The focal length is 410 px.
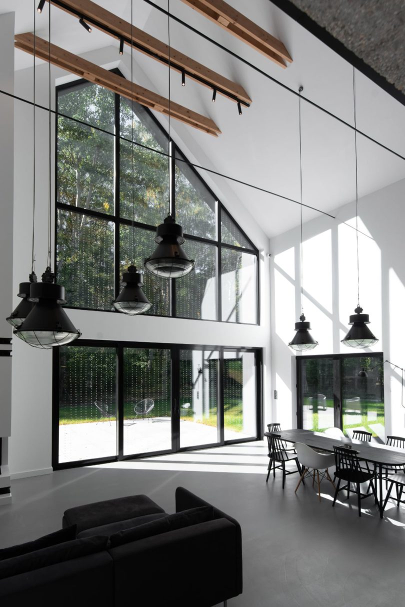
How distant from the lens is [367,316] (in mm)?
5574

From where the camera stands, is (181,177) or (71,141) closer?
(71,141)

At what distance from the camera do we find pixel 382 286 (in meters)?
7.81

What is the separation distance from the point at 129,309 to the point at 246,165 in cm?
562

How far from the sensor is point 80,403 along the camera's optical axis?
768 centimetres

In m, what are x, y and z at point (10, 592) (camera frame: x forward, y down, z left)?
(2.38, 1.66, 1.10)

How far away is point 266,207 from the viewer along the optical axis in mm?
9750

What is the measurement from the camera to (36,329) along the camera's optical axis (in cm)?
292

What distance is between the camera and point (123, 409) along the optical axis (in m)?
8.16

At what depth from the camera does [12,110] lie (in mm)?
6230

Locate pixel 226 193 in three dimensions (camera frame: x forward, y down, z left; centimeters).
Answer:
(994, -264, -57)

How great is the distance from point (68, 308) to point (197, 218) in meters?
3.83

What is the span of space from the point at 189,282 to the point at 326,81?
4.80 m

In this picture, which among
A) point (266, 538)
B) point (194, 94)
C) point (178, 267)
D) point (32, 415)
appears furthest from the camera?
point (194, 94)

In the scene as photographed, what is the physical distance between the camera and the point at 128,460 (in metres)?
8.05

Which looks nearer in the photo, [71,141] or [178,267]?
[178,267]

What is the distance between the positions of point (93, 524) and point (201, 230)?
23.3ft

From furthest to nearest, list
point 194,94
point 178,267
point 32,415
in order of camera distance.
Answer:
point 194,94 > point 32,415 > point 178,267

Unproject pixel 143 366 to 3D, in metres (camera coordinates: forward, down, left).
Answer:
(8.50, 1.29, 1.21)

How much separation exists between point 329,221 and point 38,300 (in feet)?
23.8

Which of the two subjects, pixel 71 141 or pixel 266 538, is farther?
pixel 71 141

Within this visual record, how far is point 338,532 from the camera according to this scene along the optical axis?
4746mm

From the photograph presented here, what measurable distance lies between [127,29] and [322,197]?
473cm
